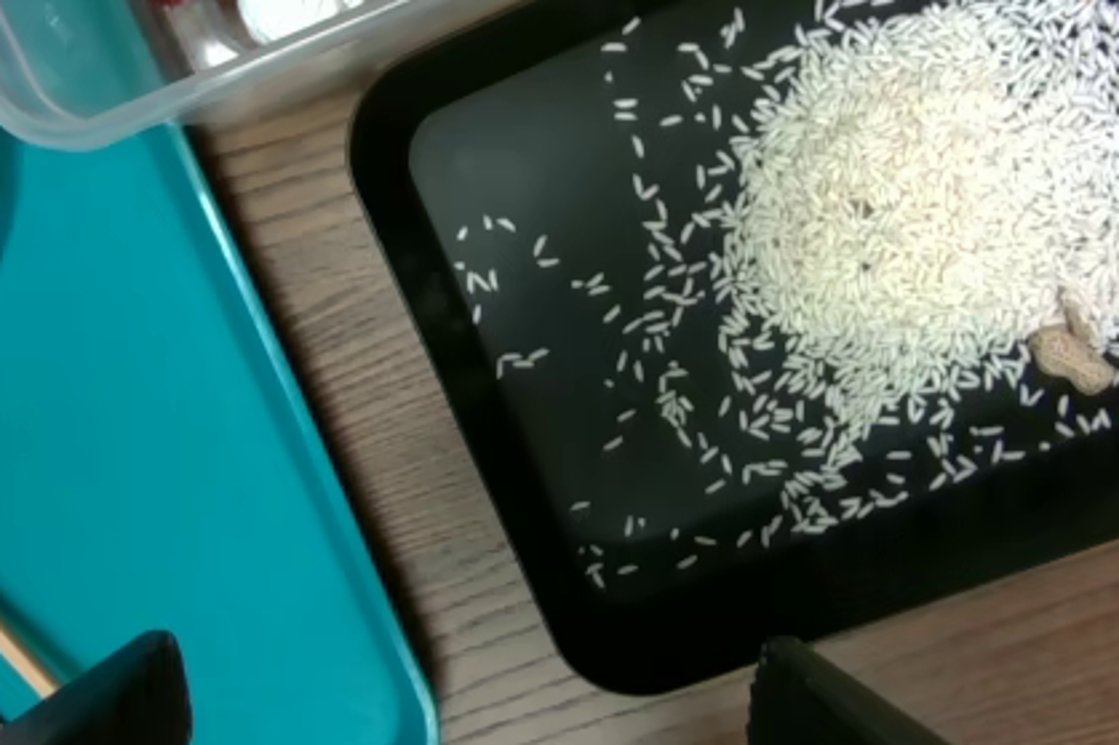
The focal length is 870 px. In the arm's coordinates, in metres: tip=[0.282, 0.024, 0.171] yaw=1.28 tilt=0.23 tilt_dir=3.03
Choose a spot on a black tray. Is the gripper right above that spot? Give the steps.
Black tray: pixel (487, 140)
Where the gripper would land: (493, 363)
Offset right in the picture ≈ -0.001 m
Offset up in the picture ≈ 0.067 m
Picture right, in the arm's axes = (cos(yaw), sin(yaw)) = (cos(1.28), sin(1.28)) = (0.287, 0.958)
Picture up, in the arm's axes = (-sin(yaw), cos(yaw)) = (-0.958, 0.287)
Move = offset right * picture right + offset up * picture up = -0.001 * (0.287, 0.958) + 0.067 * (-0.958, 0.287) = (-0.064, 0.018) m
Target = tip + move = (0.282, 0.024) + (-0.064, 0.018) = (0.218, 0.042) m
Length of the move = sqrt((-0.064)^2 + 0.018^2) = 0.066 m
Lined up (within 0.02 m)? 0.066 >= 0.02, so no
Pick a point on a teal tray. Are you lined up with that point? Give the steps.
Teal tray: pixel (84, 431)
Where the gripper would land: (493, 363)
Offset right in the picture ≈ -0.133 m
Offset up in the picture ≈ -0.024 m
Picture right, in the arm's axes = (cos(yaw), sin(yaw)) = (cos(1.28), sin(1.28)) = (0.287, 0.958)
Picture up, in the arm's axes = (-sin(yaw), cos(yaw)) = (-0.958, 0.287)
Move = offset right * picture right + offset up * picture up = -0.133 * (0.287, 0.958) + (-0.024) * (-0.958, 0.287) = (-0.015, -0.134) m
Target = tip + move = (0.282, 0.024) + (-0.015, -0.134) = (0.267, -0.110) m
Length of the move = sqrt((-0.015)^2 + (-0.134)^2) = 0.135 m
Lined up (within 0.02 m)? 0.135 >= 0.02, so no
